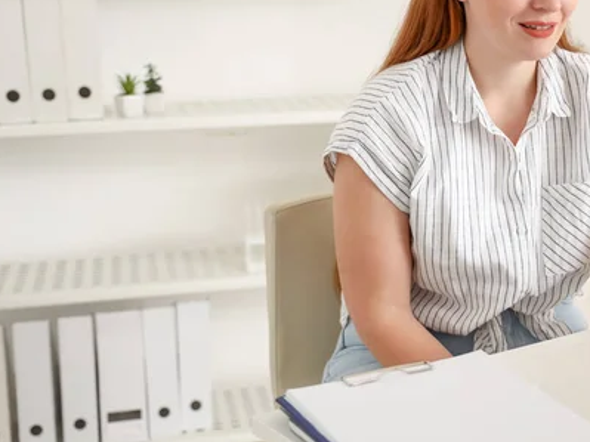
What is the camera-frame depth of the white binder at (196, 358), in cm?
251.0
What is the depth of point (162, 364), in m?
2.488
